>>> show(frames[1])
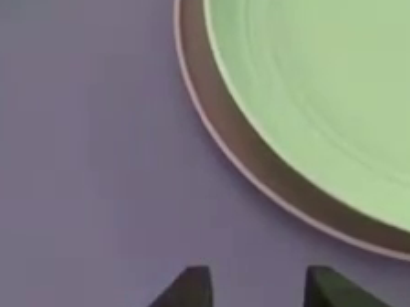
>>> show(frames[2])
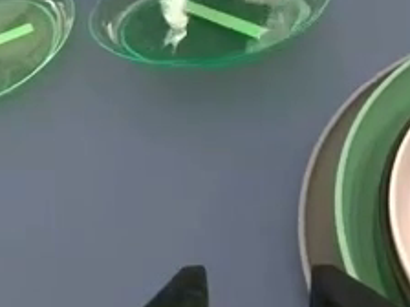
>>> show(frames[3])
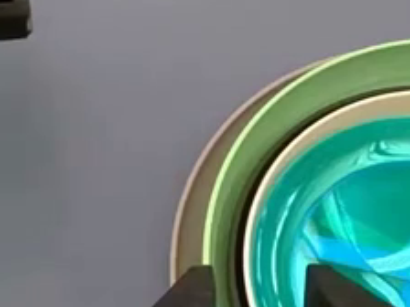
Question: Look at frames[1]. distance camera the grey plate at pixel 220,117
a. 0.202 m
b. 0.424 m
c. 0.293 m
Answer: c

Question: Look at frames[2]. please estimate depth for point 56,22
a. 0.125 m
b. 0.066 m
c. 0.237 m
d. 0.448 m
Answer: d

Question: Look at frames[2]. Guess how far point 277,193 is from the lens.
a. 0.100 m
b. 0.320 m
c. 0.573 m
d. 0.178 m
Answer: b

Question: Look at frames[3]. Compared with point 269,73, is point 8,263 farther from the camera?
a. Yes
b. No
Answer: b

